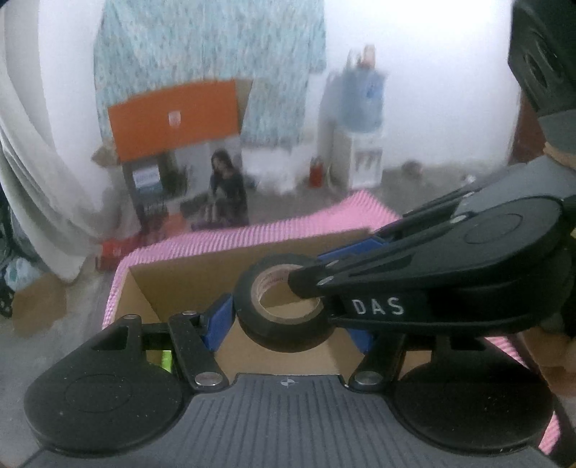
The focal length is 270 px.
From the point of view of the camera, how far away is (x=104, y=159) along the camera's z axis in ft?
2.42

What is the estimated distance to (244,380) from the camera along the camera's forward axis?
5.9 cm

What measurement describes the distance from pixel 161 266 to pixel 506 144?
3206mm

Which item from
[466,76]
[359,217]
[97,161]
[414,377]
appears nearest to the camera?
[414,377]

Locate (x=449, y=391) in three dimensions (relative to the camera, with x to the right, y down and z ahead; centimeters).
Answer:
(4.0, 3.8, 5.0)

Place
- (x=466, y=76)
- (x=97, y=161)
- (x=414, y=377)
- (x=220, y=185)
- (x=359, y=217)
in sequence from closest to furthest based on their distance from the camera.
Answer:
(x=414, y=377), (x=359, y=217), (x=97, y=161), (x=220, y=185), (x=466, y=76)

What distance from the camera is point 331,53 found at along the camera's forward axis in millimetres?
1331

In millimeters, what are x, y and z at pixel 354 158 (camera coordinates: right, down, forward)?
(389, -468, 1528)

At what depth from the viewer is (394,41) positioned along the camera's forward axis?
4.358 feet

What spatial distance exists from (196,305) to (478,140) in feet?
8.75

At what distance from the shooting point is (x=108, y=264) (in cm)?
102.6

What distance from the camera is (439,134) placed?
1.82 m

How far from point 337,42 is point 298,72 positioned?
32.4cm

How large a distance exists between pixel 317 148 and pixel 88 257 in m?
1.48

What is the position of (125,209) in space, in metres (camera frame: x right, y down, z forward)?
(-0.903, -0.155, 1.292)

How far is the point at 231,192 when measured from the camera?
1009 mm

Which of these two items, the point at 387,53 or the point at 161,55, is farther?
the point at 387,53

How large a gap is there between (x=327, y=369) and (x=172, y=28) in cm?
161.5

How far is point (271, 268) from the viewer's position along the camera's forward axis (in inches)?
6.26

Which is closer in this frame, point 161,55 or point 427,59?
point 161,55

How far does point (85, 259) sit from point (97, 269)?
0.08m

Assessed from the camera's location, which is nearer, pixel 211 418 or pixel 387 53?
pixel 211 418

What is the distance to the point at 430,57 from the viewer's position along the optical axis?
142.2cm
